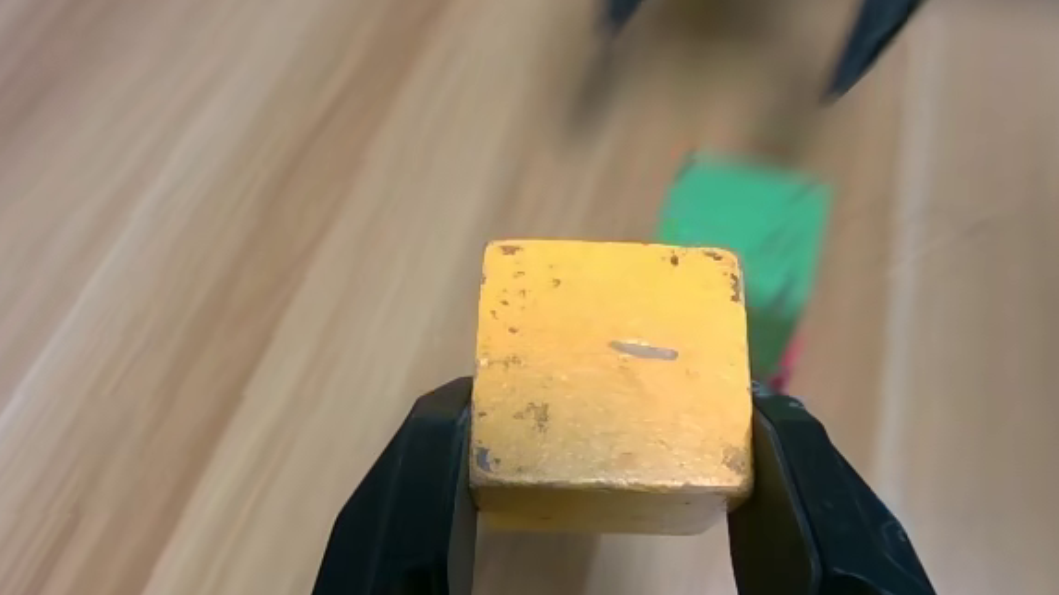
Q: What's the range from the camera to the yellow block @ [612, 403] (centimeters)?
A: 10.8 centimeters
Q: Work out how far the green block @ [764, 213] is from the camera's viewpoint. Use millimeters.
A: 184 millimeters
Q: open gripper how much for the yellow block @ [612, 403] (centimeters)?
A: 4.2 centimeters
